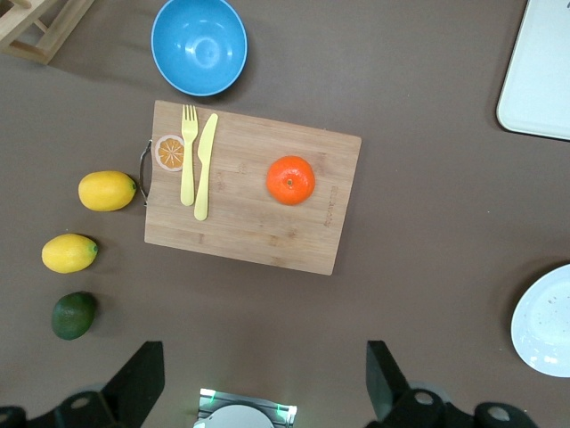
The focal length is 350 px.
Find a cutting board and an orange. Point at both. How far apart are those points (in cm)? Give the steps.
Cutting board: pixel (248, 226), depth: about 58.2 cm
Orange: pixel (289, 180), depth: about 50.8 cm
Gap across the image: about 9.9 cm
Depth gap = 58.2 - 50.8 = 7.4 cm
Total distance = sqrt(gap across the image^2 + depth gap^2) = sqrt(9.9^2 + 7.4^2) = 12.4 cm
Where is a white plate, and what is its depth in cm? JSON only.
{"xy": [541, 316], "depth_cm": 61.5}
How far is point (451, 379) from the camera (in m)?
0.660
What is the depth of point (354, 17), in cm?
51.4
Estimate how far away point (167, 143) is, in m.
0.547
